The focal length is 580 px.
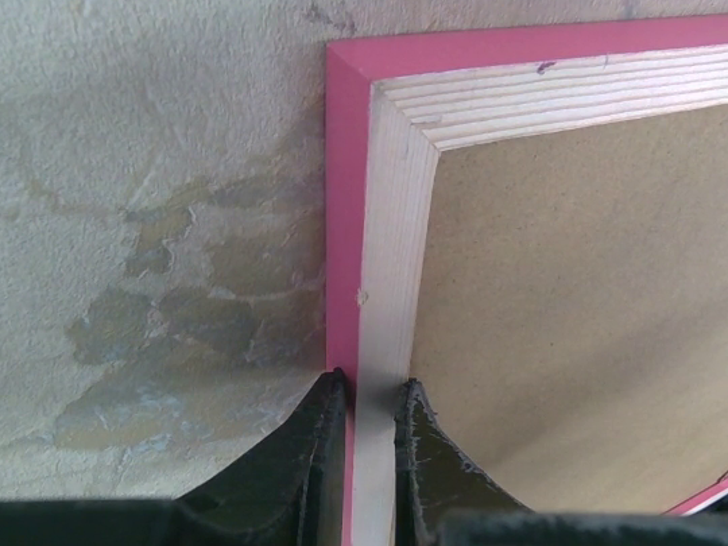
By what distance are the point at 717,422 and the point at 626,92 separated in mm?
269

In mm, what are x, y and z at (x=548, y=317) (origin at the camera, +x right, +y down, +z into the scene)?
(54, 13, 164)

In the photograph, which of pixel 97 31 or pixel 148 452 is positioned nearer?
pixel 97 31

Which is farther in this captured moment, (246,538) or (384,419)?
(384,419)

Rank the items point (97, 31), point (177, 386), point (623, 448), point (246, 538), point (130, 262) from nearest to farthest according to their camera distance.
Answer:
1. point (246, 538)
2. point (97, 31)
3. point (130, 262)
4. point (177, 386)
5. point (623, 448)

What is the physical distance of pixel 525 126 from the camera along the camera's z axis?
10.9 cm

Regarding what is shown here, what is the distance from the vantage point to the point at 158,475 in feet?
0.499

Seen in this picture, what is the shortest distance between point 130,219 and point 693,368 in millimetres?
233

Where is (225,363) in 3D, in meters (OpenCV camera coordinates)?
(-0.032, 0.021, 0.139)

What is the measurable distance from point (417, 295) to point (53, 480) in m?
0.095

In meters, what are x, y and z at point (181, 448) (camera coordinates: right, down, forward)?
(-0.046, 0.045, 0.150)

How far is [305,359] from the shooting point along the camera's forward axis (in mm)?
149

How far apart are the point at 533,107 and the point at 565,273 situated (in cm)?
6.1

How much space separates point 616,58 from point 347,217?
2.37 inches

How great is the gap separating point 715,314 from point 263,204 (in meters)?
0.186

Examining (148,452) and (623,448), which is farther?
(623,448)

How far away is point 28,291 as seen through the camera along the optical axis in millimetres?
108

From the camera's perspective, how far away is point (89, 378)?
0.411 feet

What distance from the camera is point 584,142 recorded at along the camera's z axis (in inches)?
5.04

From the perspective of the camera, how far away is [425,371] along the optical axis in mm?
154

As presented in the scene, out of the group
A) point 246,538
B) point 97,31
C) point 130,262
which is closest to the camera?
point 246,538

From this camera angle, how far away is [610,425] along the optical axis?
0.236m

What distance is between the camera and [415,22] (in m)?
0.108
